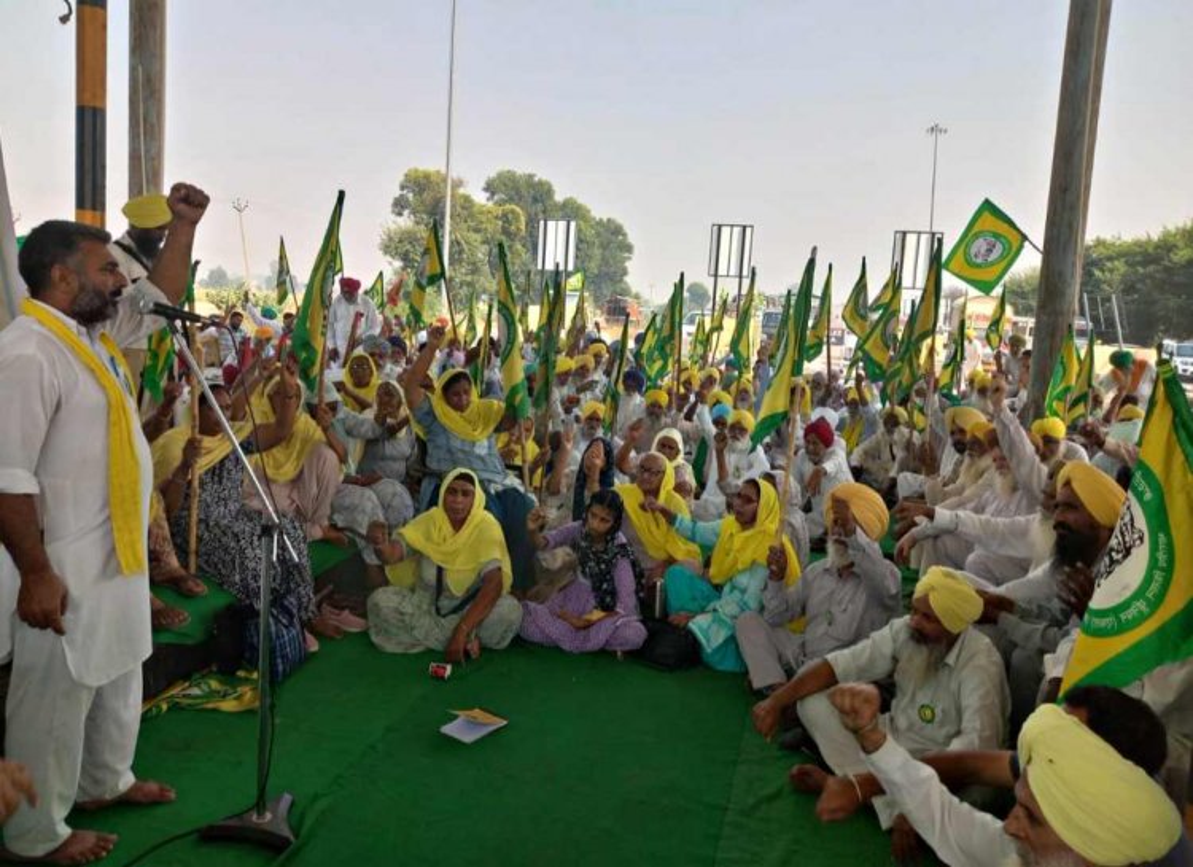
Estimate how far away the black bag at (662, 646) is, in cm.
447.7
